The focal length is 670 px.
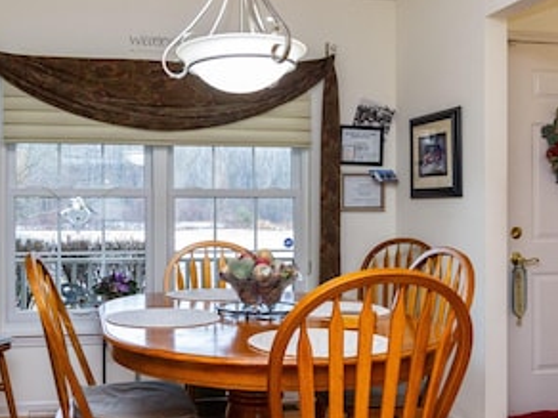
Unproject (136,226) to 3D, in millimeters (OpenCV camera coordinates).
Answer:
(-825, 100, 3750)

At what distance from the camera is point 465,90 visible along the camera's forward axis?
3502 mm

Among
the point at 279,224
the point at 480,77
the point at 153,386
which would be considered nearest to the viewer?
the point at 153,386

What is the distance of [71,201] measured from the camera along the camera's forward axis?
363 centimetres

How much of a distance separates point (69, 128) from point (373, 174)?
180 cm

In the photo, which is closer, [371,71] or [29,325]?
[29,325]

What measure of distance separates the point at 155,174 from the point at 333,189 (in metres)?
1.02

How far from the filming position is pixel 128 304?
2.55 metres

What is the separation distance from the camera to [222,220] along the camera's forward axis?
3906mm

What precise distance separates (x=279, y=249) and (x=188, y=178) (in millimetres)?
696

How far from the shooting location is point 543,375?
3743mm

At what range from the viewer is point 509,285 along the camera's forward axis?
364 centimetres

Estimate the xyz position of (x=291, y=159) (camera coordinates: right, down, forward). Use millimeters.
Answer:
(60, -297, 4056)

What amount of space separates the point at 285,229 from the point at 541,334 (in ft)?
4.88

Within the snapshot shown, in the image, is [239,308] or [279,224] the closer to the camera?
[239,308]

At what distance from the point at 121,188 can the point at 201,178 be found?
471mm

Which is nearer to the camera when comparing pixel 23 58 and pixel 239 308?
pixel 239 308

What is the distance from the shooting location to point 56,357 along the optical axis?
185cm

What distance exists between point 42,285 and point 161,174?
190 centimetres

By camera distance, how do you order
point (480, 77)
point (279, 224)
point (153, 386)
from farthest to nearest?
point (279, 224), point (480, 77), point (153, 386)

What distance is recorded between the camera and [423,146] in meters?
3.86

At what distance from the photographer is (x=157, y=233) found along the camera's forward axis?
376 cm

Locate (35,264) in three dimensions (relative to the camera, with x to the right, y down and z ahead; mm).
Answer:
(-745, 169, 1949)
